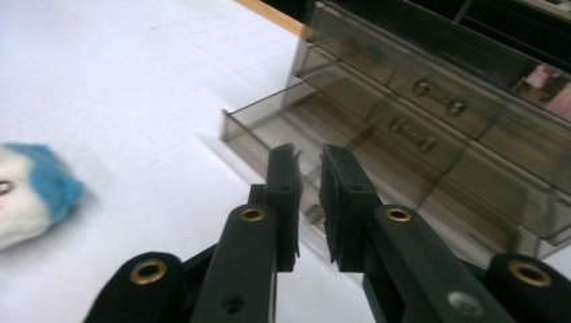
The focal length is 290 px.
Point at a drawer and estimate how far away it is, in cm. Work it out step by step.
Pixel: (453, 97)
Opposite edges: (400, 69), (492, 121)
Size in pixels = √((492 - 400)² + (121 - 69)²) = 106 px
Physical size ≈ 6.6 cm
Distance from the camera = focal length · physical size / size in pixels = 290 · 6.6 / 106 = 18.1 cm
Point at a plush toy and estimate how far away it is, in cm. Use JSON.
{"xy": [41, 190], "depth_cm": 14.4}
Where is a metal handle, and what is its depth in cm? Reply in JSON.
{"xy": [423, 89], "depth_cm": 19.9}
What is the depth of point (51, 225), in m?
0.148
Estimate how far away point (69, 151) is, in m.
0.196
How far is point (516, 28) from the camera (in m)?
1.029
